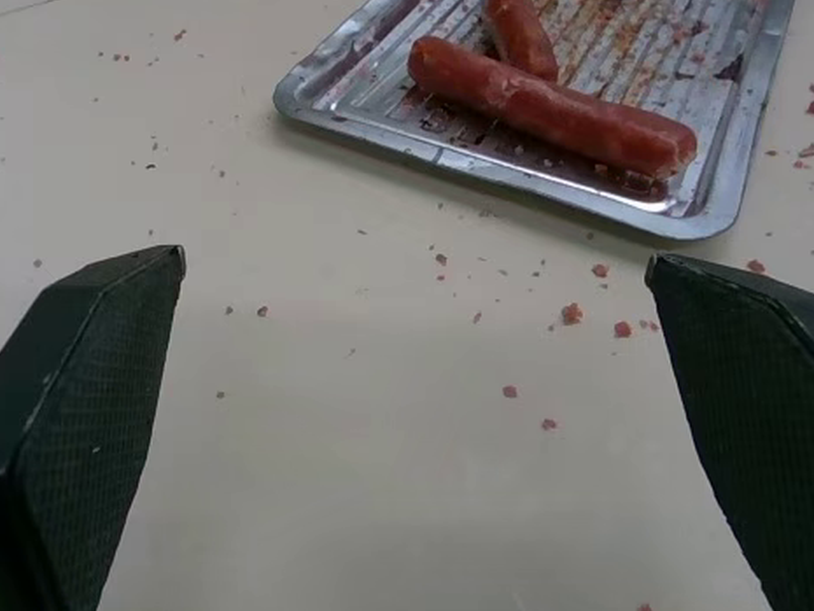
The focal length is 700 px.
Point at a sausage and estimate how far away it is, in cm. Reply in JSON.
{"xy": [646, 142], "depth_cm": 19.3}
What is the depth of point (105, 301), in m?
0.074
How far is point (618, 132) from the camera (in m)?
0.195
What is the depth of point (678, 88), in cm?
23.6
